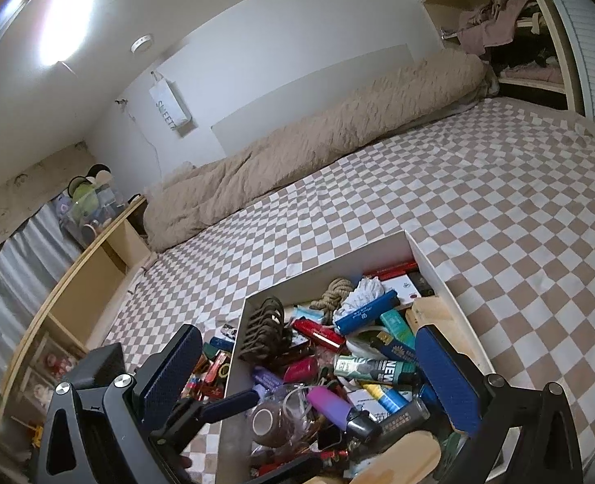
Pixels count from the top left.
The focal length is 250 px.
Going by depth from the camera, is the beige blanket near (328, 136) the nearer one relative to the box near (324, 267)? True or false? False.
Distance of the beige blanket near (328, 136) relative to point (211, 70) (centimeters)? 76.1 cm or so.
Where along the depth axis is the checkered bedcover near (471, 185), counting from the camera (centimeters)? 47.0 cm.
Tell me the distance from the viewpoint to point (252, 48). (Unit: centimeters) I'd say 99.8 cm.
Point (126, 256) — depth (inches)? Close to 49.1 in.
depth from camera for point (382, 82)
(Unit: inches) Depth: 36.8 in.
